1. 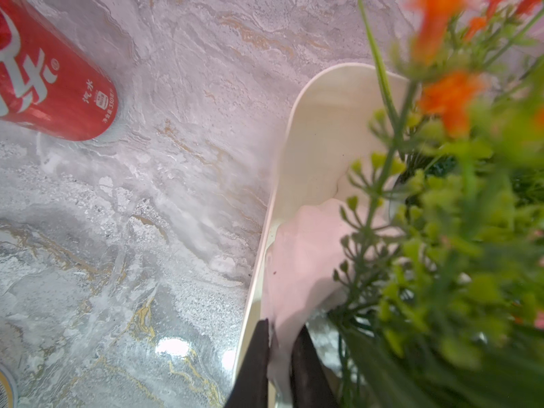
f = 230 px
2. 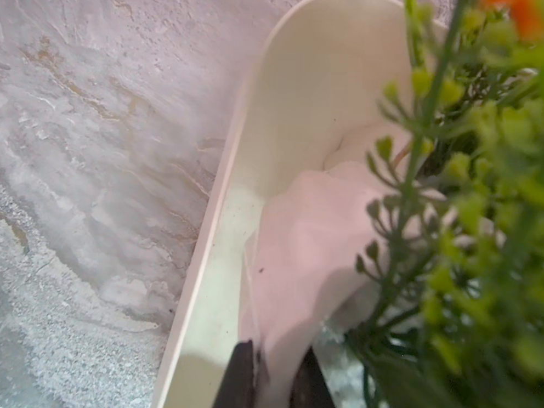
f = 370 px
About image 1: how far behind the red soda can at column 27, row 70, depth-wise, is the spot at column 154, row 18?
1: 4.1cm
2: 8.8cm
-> 2
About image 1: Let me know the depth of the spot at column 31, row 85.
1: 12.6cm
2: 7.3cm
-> 1
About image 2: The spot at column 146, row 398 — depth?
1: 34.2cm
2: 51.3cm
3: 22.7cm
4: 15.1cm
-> 3
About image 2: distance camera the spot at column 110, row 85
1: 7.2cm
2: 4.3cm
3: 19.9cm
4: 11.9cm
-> 3
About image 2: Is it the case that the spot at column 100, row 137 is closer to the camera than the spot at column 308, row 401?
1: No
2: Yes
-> 1
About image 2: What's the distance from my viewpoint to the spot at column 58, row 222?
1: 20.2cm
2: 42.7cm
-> 1
